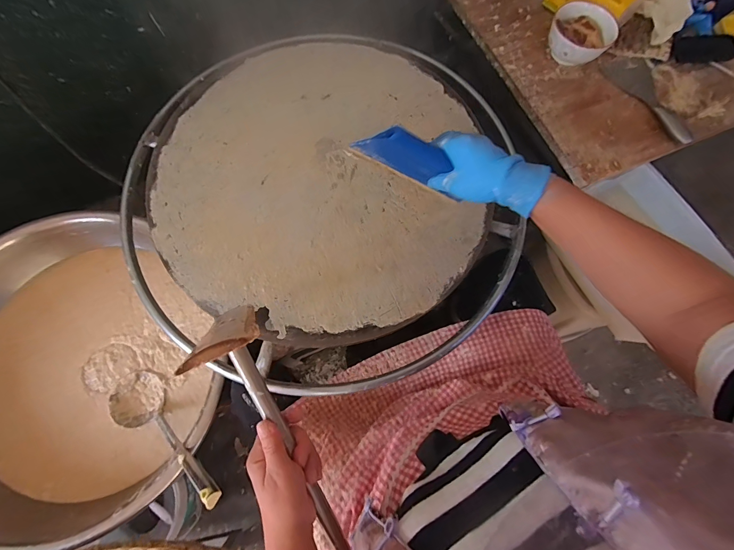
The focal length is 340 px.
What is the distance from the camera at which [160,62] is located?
0.878m

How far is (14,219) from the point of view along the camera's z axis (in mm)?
1009

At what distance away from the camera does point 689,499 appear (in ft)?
0.636

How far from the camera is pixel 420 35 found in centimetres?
106.0

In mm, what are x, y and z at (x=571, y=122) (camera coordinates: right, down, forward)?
(395, -297, 671)

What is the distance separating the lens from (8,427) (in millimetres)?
671

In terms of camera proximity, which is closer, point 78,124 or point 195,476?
point 195,476

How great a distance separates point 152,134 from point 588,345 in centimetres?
131.2

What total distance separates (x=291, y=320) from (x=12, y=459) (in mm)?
667

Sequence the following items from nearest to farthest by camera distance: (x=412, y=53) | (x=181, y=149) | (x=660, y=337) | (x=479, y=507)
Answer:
(x=479, y=507)
(x=660, y=337)
(x=181, y=149)
(x=412, y=53)

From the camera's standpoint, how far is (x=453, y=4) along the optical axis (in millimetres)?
757

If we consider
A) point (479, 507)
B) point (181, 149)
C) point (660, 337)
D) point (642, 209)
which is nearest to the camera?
point (479, 507)

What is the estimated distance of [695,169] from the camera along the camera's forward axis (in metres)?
1.270

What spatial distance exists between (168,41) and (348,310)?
2.822 ft

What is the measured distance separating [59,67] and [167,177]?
1.717 ft

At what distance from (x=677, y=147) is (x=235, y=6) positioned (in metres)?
1.046

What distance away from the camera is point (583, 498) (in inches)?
8.75

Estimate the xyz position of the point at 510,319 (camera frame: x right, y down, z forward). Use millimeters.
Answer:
(248, 77, 606)

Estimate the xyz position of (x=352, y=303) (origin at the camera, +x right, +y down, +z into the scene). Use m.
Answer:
(-0.023, 0.043, 0.524)

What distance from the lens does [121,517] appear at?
1.873 ft

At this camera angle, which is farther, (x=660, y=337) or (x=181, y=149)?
(x=181, y=149)

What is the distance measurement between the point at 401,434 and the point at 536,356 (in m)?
0.251

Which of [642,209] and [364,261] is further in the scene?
[642,209]
